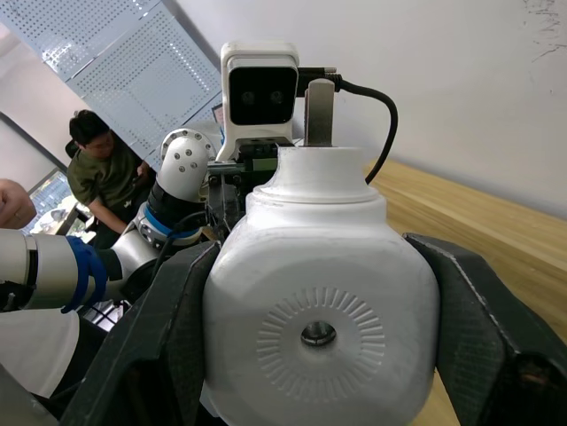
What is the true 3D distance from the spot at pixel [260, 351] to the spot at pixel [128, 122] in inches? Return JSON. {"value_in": 57.4}
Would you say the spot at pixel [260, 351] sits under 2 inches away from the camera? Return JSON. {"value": false}
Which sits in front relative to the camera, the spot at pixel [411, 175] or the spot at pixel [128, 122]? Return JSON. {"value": "spot at pixel [411, 175]"}
